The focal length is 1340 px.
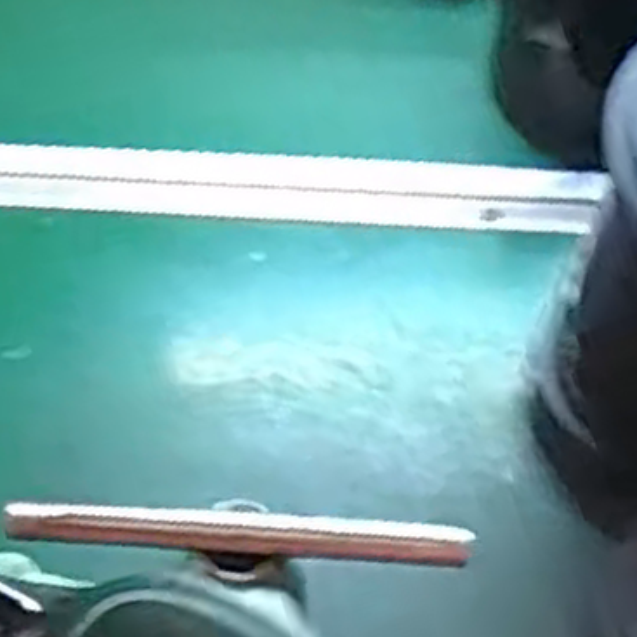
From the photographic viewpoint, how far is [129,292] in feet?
2.391

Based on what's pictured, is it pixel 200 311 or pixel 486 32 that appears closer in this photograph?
pixel 200 311

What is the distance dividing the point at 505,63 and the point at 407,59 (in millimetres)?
66

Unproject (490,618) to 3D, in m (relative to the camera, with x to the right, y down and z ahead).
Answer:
(0.081, 0.141, 0.625)

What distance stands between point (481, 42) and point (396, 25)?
6.0cm

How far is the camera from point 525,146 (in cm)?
82.8

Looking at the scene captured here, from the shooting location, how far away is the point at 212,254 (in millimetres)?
743

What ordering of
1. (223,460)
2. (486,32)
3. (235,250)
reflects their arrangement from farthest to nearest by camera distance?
(486,32) > (235,250) > (223,460)

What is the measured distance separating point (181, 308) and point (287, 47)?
0.840 ft

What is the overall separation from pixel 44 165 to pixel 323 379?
0.206m

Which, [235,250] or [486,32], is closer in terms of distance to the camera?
[235,250]

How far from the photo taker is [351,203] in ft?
2.494

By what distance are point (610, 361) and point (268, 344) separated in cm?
18.2

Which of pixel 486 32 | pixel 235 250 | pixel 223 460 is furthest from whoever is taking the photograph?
pixel 486 32

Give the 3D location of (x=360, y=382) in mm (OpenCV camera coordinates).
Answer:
(22, 34, 698)

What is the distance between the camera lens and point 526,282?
0.726 meters

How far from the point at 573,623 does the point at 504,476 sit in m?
0.087

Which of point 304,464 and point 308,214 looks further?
point 308,214

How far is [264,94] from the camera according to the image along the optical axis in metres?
0.902

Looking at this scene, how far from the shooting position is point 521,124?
0.822 meters

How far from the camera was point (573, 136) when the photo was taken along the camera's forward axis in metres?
0.810

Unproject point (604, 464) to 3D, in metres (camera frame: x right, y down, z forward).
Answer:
(0.140, 0.071, 0.648)

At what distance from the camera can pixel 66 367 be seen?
70.2 centimetres
